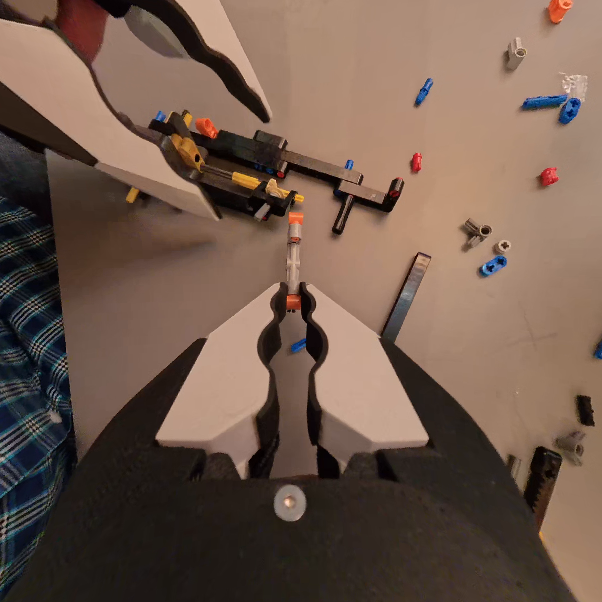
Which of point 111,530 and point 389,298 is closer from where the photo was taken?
point 111,530

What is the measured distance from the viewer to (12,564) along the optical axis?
0.381ft

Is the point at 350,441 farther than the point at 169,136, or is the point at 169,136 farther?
the point at 169,136

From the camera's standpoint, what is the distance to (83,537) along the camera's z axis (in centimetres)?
4.5

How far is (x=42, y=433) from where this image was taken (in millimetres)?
130

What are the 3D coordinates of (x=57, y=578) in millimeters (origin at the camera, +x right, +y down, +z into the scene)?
(-38, 43, 40)

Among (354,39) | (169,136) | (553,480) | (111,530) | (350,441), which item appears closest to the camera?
(111,530)

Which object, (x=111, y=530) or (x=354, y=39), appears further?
(x=354, y=39)

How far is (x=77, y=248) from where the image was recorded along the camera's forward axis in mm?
190

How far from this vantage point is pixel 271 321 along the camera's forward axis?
0.333 ft

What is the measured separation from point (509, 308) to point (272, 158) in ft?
0.574

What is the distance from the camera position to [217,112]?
0.669 ft

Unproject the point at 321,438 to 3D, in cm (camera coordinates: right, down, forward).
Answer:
(0.5, 3.7, 7.3)

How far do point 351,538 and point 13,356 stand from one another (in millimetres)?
219

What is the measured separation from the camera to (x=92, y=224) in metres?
0.193

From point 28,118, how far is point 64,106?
0.012 m

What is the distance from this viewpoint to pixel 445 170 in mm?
188

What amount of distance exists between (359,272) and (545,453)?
141 millimetres

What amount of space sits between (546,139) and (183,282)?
25.4 cm

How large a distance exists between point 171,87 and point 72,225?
124mm

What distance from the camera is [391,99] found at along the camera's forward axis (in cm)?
19.9

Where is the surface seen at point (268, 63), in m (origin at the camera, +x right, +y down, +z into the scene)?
(-0.024, -0.172, 0.209)

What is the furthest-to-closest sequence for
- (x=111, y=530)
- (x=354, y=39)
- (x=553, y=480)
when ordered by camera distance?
(x=354, y=39), (x=553, y=480), (x=111, y=530)
